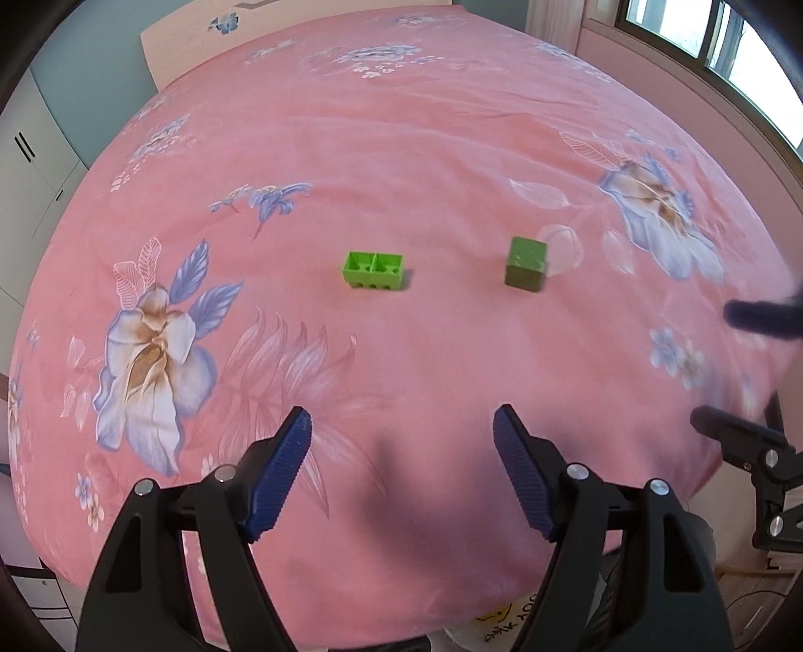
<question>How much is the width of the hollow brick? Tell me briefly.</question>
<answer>Edge to edge, the hollow brick spans 27 mm.</answer>
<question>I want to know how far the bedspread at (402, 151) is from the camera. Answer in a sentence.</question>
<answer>The distance from the camera to the bedspread is 306 mm.</answer>
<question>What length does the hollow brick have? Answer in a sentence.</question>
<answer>The actual length of the hollow brick is close to 46 mm.</answer>
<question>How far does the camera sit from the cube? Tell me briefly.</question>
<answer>The camera depth at the cube is 212 mm.</answer>
